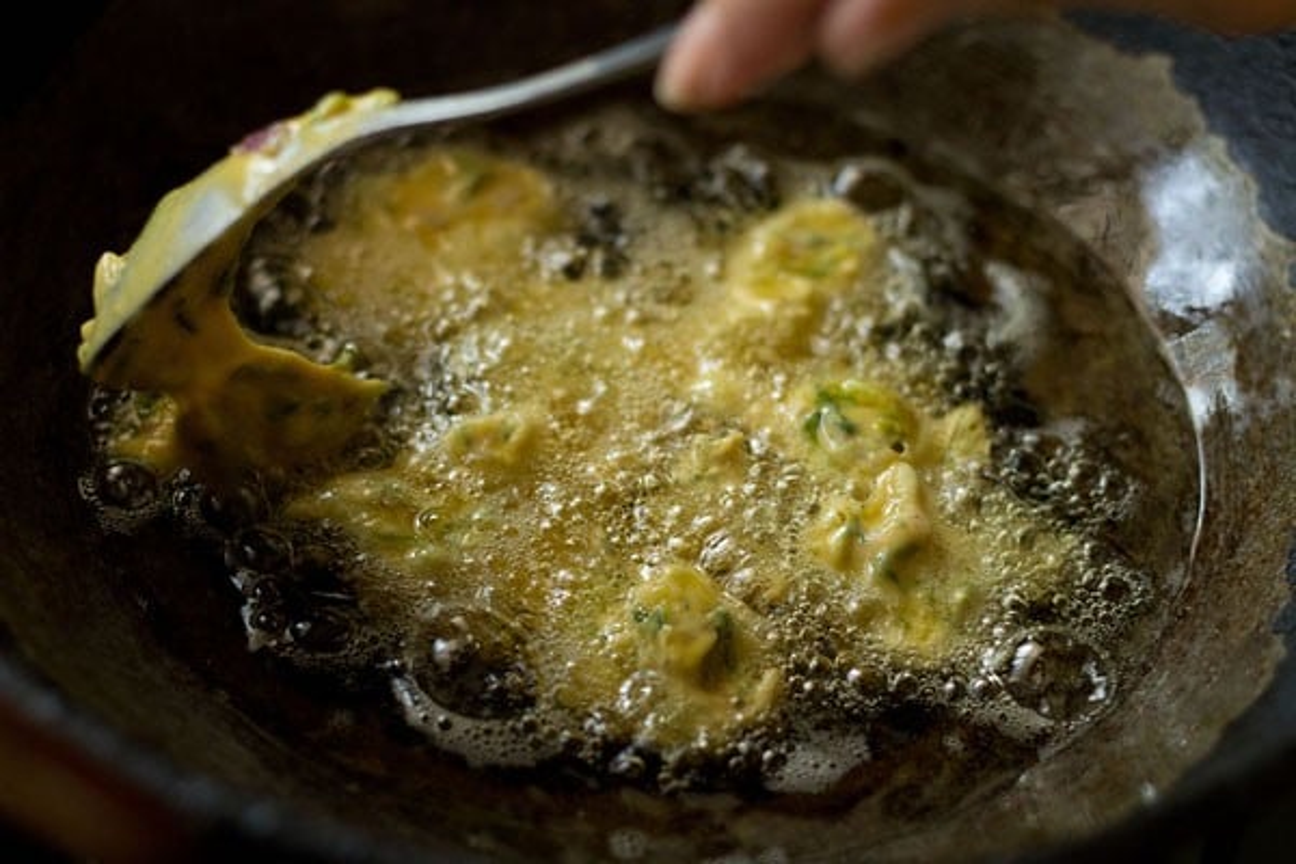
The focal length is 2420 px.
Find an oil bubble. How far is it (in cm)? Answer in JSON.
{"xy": [1057, 677], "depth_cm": 51.6}
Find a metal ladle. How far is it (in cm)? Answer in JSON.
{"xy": [273, 171], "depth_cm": 50.8}
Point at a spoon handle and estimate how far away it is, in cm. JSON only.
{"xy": [530, 87], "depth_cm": 50.7}
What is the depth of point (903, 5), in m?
0.46
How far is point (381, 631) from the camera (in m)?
0.51
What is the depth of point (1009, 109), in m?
0.63
